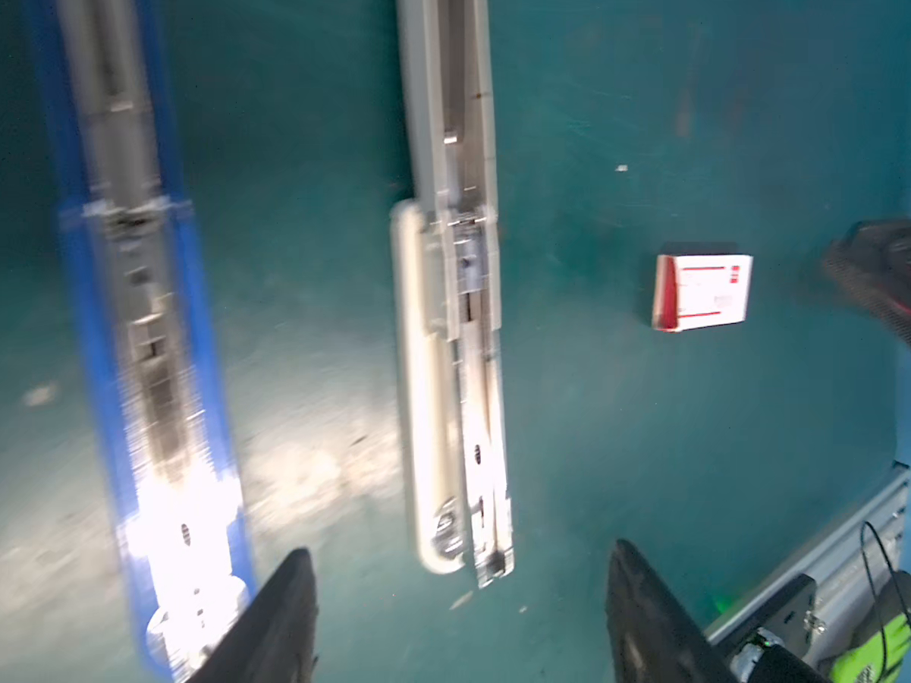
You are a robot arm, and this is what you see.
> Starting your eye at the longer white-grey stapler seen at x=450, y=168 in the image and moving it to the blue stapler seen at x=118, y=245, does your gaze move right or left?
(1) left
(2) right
1
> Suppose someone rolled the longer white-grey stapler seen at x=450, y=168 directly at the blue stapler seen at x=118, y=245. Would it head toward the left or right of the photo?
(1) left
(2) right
1
